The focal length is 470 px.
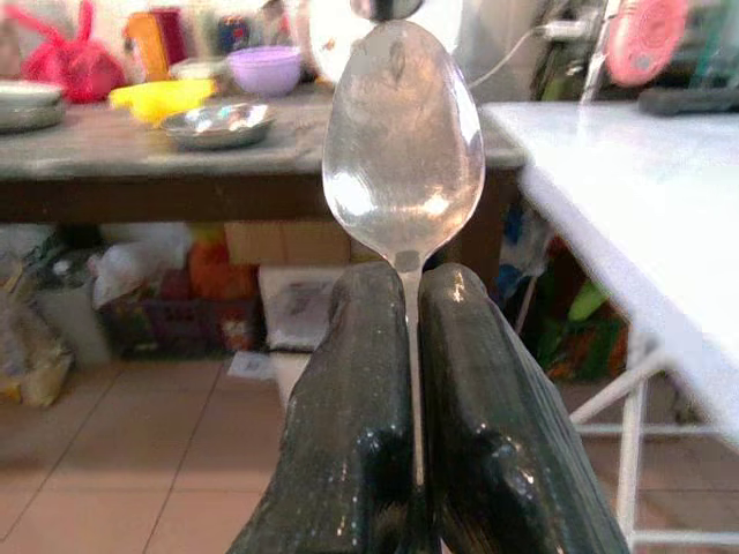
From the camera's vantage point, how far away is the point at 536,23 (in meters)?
0.986

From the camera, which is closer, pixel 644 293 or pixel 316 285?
pixel 644 293

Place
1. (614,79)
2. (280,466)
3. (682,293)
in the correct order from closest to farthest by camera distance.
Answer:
(280,466) → (682,293) → (614,79)

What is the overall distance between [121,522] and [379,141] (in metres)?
1.064

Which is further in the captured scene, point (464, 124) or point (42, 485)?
point (42, 485)

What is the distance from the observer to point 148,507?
930 mm

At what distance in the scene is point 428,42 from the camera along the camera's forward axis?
116 millimetres

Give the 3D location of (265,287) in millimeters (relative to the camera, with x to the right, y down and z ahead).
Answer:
(-266, 46, 1178)

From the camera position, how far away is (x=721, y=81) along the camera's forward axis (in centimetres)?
78.8

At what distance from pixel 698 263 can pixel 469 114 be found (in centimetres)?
27.3

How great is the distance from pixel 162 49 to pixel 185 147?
0.431 meters

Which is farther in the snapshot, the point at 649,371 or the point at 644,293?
the point at 649,371

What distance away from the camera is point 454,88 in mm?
116

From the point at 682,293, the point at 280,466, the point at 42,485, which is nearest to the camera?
the point at 280,466

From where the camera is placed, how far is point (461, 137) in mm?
114

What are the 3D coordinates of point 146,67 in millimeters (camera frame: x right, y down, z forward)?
(-431, -386, 896)

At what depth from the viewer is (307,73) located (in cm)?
107.3

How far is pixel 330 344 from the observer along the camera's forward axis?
0.070 m

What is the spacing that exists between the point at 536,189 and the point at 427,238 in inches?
18.30

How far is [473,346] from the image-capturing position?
66 mm

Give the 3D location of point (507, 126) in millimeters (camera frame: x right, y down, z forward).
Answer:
(200, -210, 690)

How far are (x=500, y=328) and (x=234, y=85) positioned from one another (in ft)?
3.228

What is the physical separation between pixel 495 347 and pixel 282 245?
3.622 feet
